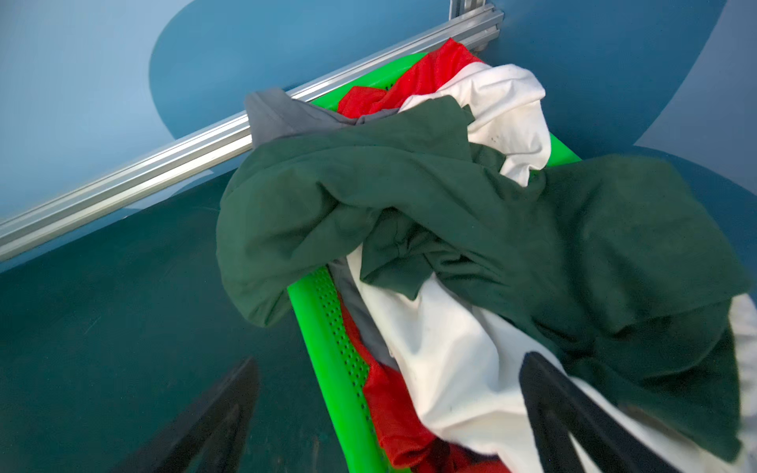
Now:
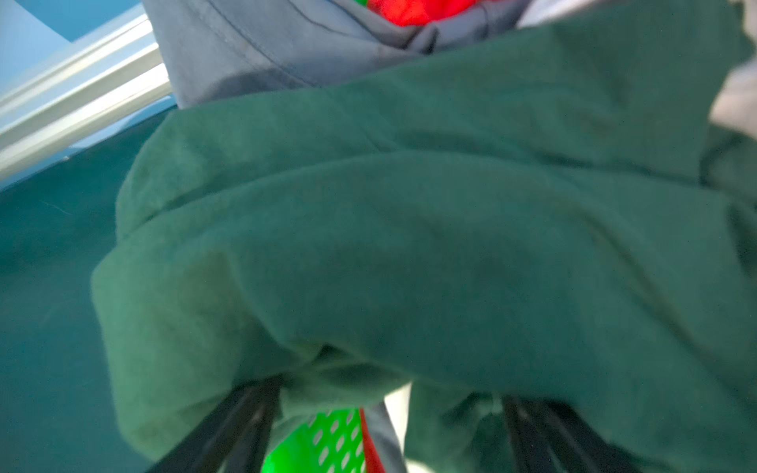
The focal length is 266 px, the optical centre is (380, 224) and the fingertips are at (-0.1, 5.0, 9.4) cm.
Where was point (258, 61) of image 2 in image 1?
[291, 131]
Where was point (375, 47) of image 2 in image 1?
[340, 124]
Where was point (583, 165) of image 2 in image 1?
[421, 153]
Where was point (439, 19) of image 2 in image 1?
[365, 114]
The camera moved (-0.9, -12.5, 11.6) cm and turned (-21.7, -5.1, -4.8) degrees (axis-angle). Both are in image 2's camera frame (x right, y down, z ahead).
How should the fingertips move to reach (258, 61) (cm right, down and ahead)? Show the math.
In image 1: (291, 131)
Lens distortion: small, but non-square pixels can throw off triangulation
Depth by eye ≈ 10.7 cm
Right of the camera ≈ -4.9 cm
Down from the camera ≈ -6.1 cm
Offset = (right, down, depth) - fingertips = (-4.9, -6.1, 10.7) - (-0.1, 5.0, 9.4) = (-4.8, -11.1, 1.3) cm
Is that point where the fingertips would close? no
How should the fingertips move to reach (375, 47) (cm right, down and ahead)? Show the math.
In image 1: (340, 124)
Lens distortion: small, but non-square pixels can throw off triangulation
Depth by eye ≈ 10.8 cm
Right of the camera ≈ -0.2 cm
Down from the camera ≈ -6.7 cm
Offset = (right, down, depth) - fingertips = (-0.2, -6.7, 10.8) - (-0.1, 5.0, 9.4) = (-0.1, -11.7, 1.4) cm
Is that point where the fingertips would close? no
